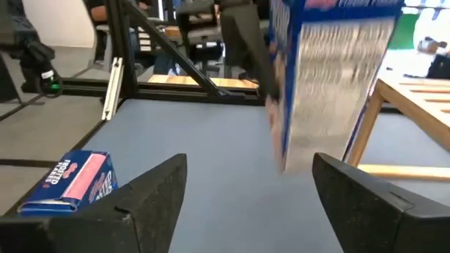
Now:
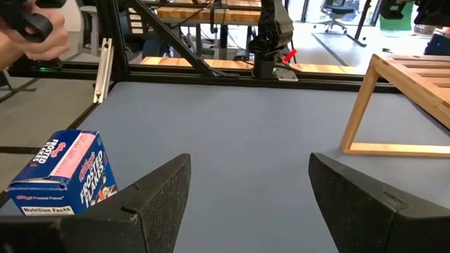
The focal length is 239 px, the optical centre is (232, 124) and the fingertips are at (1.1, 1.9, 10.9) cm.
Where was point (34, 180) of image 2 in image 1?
[46, 200]
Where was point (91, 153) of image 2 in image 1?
[101, 174]
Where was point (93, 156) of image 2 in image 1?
[103, 177]
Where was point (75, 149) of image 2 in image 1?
[86, 170]
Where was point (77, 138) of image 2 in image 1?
[88, 159]
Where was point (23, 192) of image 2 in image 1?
[35, 213]
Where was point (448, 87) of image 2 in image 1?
out of view
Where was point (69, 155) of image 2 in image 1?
[81, 176]
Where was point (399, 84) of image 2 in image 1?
[405, 110]
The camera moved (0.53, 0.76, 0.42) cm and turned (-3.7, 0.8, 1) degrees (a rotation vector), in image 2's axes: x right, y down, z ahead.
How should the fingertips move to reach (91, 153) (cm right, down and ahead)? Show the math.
Same point in image 1: (101, 174)
Lens distortion: small
Without the rotation = (101, 174) rotated by (3.7, -0.8, -1) degrees = (99, 161)
Parallax in x = 99 − 91 = 8 px, too small to triangulate
Depth by eye ≈ 21.7 cm
Right of the camera ≈ -13.0 cm
Down from the camera ≈ 2.6 cm
From the fingertips = (right, down, depth) − fingertips = (-13.0, 2.6, 21.7) − (1.1, 1.9, 10.9) = (-14.1, 0.7, 10.8) cm
Between the fingers? no
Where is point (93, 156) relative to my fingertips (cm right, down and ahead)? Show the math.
Same point in image 1: (103, 177)
Lens distortion: small
Without the rotation = (103, 177) rotated by (3.7, -0.8, -1) degrees = (101, 164)
Parallax in x = 101 − 93 = 8 px, too small to triangulate
Depth by eye ≈ 22.0 cm
Right of the camera = (x − centre x) × depth ÷ focal length = (93 − 232) × 22.0 ÷ 239 = -12.8 cm
Down from the camera = (y − centre y) × depth ÷ focal length = (156 − 124) × 22.0 ÷ 239 = 2.9 cm
From the fingertips = (right, down, depth) − fingertips = (-12.8, 2.9, 22.0) − (1.1, 1.9, 10.9) = (-13.9, 1.0, 11.1) cm
Between the fingers? no
